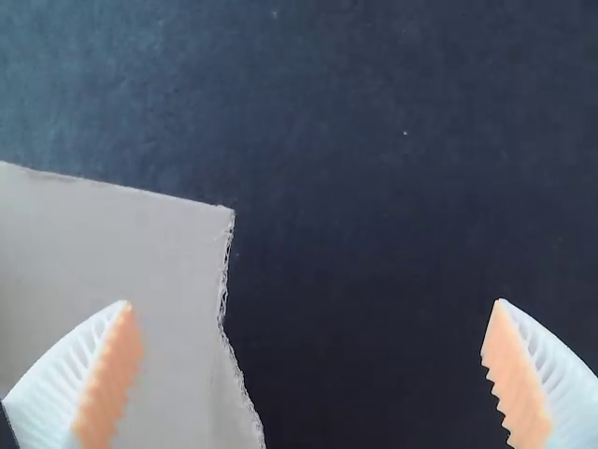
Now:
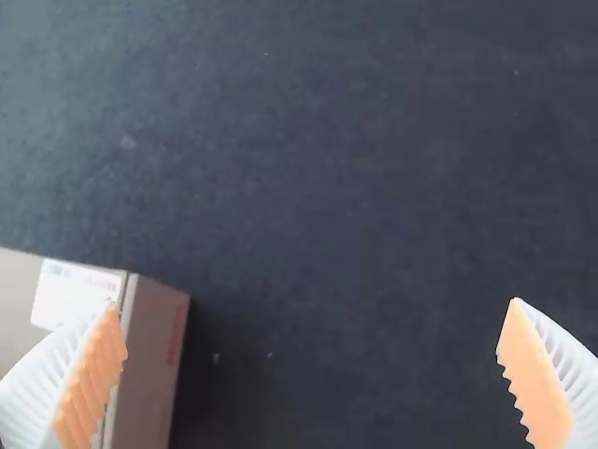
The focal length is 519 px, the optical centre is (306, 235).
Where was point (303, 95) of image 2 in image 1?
[453, 216]
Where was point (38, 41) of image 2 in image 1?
[57, 13]
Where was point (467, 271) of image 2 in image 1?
out of view
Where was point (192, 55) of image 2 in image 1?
[292, 101]
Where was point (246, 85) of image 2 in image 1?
[372, 177]
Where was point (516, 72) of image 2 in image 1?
out of view
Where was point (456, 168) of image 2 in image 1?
out of view
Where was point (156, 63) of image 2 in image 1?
[233, 98]
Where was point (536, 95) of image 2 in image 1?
out of view
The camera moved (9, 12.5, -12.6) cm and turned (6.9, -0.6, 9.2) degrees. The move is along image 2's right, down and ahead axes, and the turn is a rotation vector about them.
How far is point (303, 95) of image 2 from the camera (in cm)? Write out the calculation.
Match in image 1: (453, 216)
Lens distortion: too large to triangulate
Depth ≈ 41.2 cm
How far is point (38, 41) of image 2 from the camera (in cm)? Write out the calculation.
Match in image 1: (57, 13)
Lens distortion: too large to triangulate
Depth ≈ 50.4 cm
